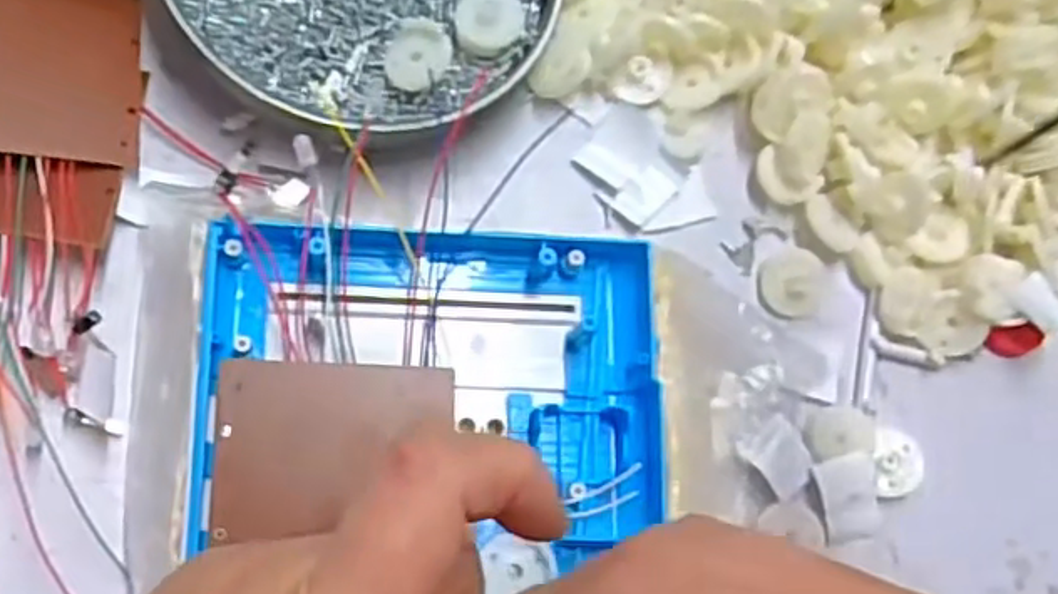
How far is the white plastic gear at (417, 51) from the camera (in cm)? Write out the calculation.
Edges: (417, 18), (417, 92)
Physical size ~ 2.5 cm
Size in pixels = 92 - 18 = 74 px
Focal length ~ 940 px
Distance = focal length * physical size / size in pixels = 940 * 2.5 / 74 = 31.8 cm
